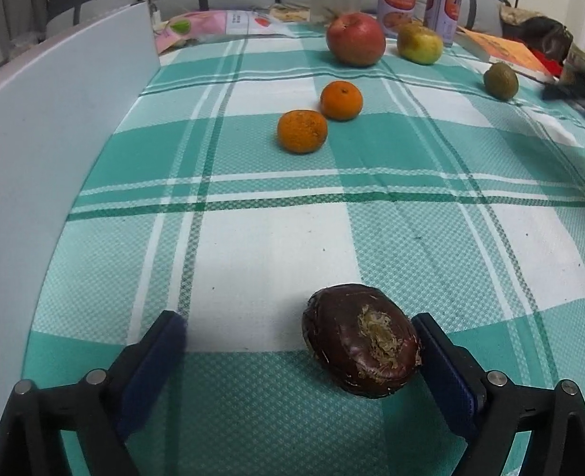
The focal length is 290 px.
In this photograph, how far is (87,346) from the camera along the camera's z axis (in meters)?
0.105

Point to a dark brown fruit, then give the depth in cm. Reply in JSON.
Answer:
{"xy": [361, 339], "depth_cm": 8.7}

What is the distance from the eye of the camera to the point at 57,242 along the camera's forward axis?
0.141 meters

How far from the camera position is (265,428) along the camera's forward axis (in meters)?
0.090

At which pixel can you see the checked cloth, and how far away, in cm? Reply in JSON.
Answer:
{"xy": [392, 224], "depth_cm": 14.5}

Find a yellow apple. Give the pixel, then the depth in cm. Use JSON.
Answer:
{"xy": [419, 44], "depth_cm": 28.6}

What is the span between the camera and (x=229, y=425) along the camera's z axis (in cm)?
9.0

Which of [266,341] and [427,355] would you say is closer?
[427,355]

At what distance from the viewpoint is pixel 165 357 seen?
9.0 centimetres

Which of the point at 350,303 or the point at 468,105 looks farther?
the point at 468,105

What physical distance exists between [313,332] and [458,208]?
0.117 metres

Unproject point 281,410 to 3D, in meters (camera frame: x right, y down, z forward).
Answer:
(-0.004, 0.063, 0.094)

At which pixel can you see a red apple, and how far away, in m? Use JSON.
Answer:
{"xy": [355, 37], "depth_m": 0.248}

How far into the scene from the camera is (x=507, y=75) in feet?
0.793

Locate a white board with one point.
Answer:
[12,148]

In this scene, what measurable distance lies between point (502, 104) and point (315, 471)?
0.385 m

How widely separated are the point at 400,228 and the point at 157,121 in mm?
209

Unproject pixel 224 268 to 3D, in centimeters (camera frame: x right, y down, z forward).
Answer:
(-3.1, 1.4, 13.1)

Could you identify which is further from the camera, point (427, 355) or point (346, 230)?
point (346, 230)

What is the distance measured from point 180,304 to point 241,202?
64mm

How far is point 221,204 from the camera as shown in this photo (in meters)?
0.156

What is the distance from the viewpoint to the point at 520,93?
0.977 feet
